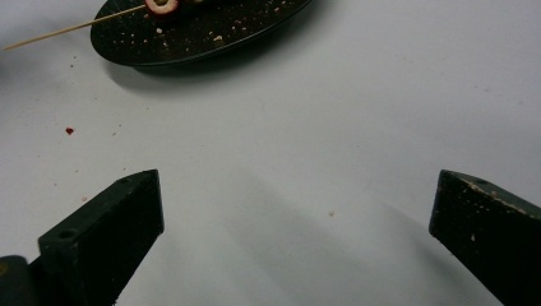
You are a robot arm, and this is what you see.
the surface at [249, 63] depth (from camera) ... 19.7 centimetres
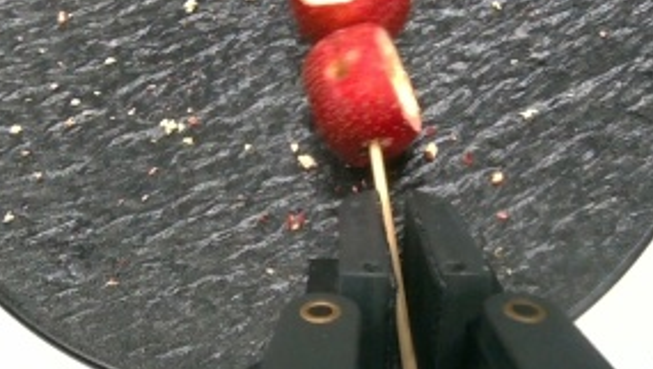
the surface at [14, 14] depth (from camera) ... 13.8 centimetres
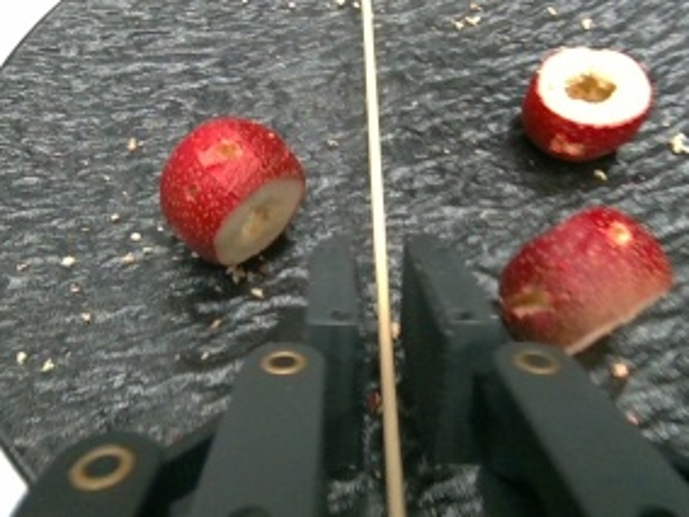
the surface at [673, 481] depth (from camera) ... 5.0 centimetres
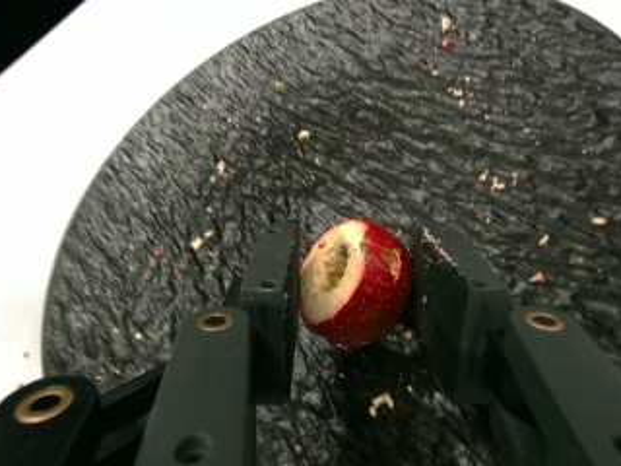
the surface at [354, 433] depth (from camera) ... 9.8 centimetres
